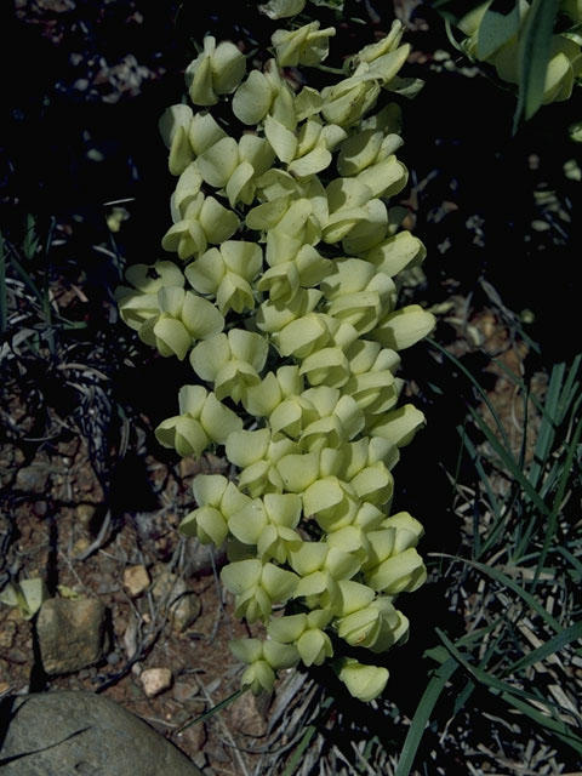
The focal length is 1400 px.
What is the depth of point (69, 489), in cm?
59.9
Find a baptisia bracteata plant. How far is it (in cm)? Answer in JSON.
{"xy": [292, 347], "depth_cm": 45.0}
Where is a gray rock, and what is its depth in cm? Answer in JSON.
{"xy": [70, 633], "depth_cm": 57.5}
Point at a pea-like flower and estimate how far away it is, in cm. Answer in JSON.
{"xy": [198, 422], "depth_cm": 45.9}
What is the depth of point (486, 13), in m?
0.420
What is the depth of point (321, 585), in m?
0.437
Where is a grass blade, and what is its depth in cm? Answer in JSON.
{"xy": [511, 586], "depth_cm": 52.6}
